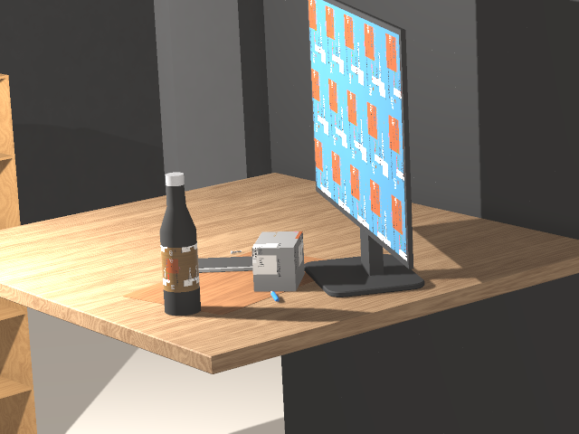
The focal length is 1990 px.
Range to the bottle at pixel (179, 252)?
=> It's about 3.23 m away.
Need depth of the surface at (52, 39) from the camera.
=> It's roughly 6.31 m from the lens.
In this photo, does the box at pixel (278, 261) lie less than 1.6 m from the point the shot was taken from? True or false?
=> false
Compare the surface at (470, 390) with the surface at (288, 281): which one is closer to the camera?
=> The surface at (288, 281), by the look of it.
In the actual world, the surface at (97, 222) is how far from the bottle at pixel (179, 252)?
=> approx 0.74 m
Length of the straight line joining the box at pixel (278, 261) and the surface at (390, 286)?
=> About 0.19 m, straight-line.
